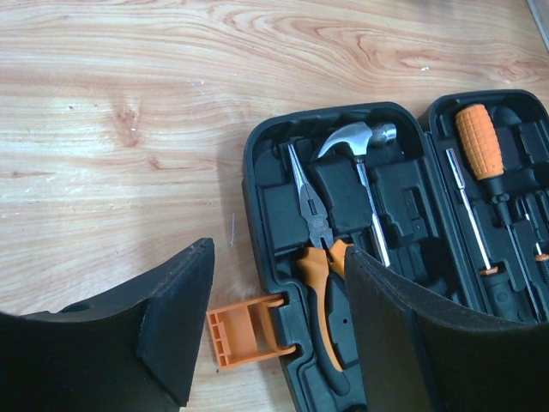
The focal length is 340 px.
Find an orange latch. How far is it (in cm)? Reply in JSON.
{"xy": [241, 326], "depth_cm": 21.0}
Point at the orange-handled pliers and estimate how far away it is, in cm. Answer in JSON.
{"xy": [321, 257], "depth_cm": 21.4}
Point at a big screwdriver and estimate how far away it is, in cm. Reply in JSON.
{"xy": [473, 122], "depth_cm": 27.8}
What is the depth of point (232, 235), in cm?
22.6
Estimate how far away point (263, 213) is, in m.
0.206
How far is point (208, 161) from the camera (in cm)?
23.0
